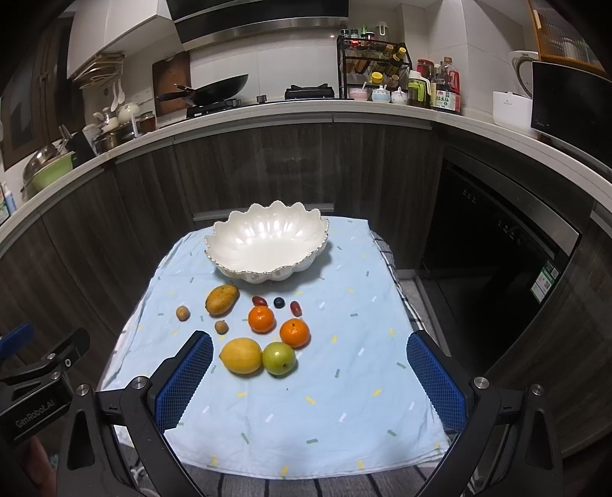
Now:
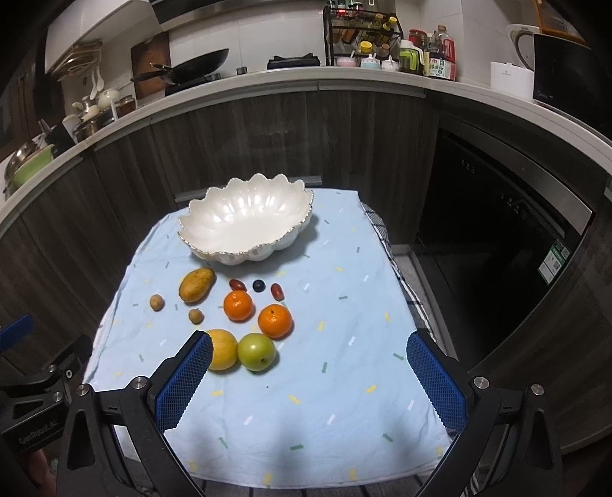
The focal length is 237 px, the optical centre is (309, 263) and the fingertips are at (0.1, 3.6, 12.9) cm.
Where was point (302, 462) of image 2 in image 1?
[317, 455]
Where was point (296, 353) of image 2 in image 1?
[312, 362]
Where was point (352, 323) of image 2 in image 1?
[362, 337]
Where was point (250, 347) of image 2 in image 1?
[274, 353]
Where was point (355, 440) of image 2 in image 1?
[364, 436]
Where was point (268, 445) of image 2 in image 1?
[286, 440]
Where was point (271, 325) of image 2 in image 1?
[291, 336]
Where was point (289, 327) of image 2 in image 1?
[307, 338]
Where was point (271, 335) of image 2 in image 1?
[291, 345]
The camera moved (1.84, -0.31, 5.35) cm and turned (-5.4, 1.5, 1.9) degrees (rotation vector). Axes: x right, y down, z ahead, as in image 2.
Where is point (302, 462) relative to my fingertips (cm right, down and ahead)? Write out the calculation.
Match in image 1: (317, 455)
Lens distortion: too large to triangulate
Depth by eye ~ 19.2 cm
Right of the camera ~ -0.7 cm
Down from the camera ~ 22.0 cm
Offset = (right, down, depth) - fingertips = (-0.7, 22.0, 19.2) - (0.1, 3.6, 12.9) = (-0.8, 18.4, 6.3) cm
Between the fingers? no
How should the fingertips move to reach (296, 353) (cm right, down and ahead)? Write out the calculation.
Match in image 1: (312, 362)
Lens distortion: too large to triangulate
Depth by eye ~ 29.8 cm
Right of the camera ~ -1.7 cm
Down from the camera ~ 12.0 cm
Offset = (right, down, depth) - fingertips = (-1.7, 12.0, 29.8) - (0.1, 3.6, 12.9) = (-1.8, 8.4, 16.9) cm
Between the fingers? no
